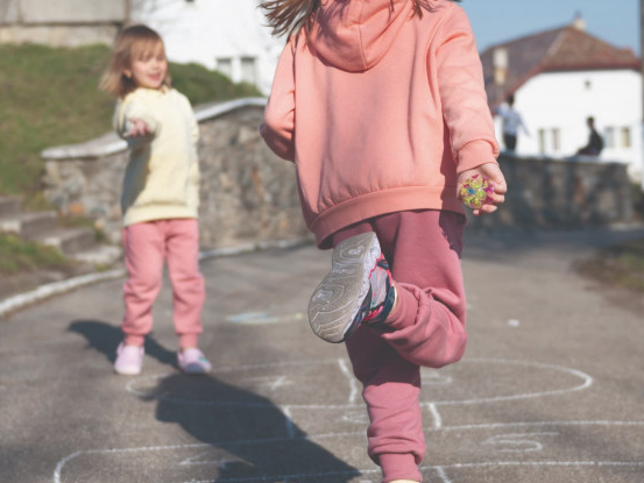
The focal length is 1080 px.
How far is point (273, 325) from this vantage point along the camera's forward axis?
24.6 feet

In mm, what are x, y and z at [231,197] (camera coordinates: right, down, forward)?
(-1191, -581, 14128)

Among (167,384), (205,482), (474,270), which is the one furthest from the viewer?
(474,270)

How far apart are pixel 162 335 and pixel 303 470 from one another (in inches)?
134

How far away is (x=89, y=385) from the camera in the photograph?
221 inches

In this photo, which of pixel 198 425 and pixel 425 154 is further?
pixel 198 425

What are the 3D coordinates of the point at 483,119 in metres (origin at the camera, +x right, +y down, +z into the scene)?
(0.46, -0.35, 3.07)

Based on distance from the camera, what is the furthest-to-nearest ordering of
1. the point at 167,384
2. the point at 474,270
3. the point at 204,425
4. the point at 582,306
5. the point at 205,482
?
the point at 474,270 > the point at 582,306 > the point at 167,384 > the point at 204,425 > the point at 205,482

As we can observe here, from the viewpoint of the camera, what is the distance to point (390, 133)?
10.6ft

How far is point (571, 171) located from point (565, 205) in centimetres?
68

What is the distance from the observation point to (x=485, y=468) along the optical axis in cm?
391

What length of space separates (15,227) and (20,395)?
5906mm

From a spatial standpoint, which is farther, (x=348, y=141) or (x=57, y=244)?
(x=57, y=244)

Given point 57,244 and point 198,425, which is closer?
point 198,425

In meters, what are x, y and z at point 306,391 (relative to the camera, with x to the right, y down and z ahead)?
(-0.07, 0.75, 5.35)

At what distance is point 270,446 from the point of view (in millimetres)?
4338

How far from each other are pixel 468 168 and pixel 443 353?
55 cm

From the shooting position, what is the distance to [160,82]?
20.2 feet

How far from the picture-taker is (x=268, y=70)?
127ft

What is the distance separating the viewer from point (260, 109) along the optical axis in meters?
14.8

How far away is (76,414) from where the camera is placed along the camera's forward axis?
4.94 m

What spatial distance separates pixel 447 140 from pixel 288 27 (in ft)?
2.24

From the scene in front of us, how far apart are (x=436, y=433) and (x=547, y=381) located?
4.05ft
